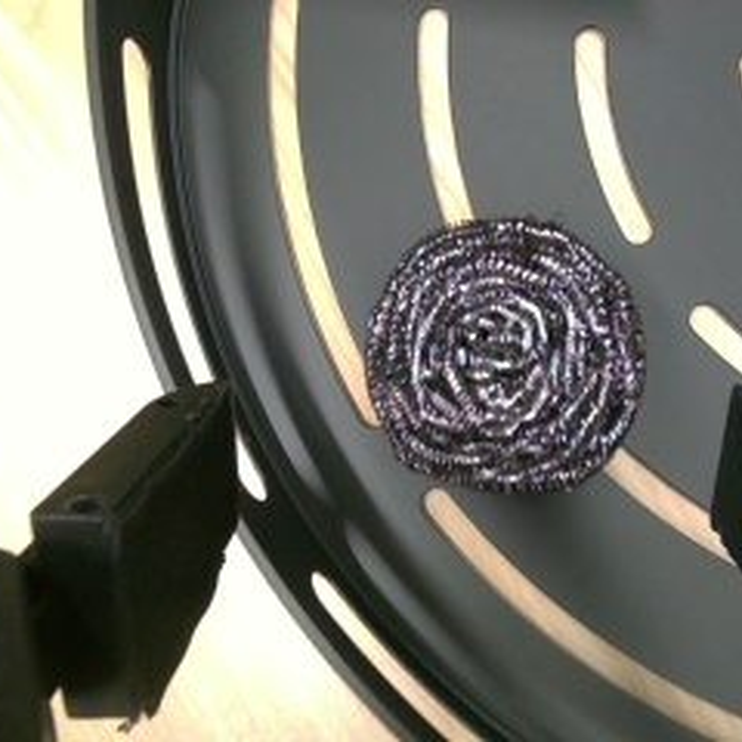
(1) The round steel-wool scourer: how wide, in inches?
Solution: 2.2 inches
(2) The round steel-wool scourer — depth, in inches?
Solution: 5.2 inches
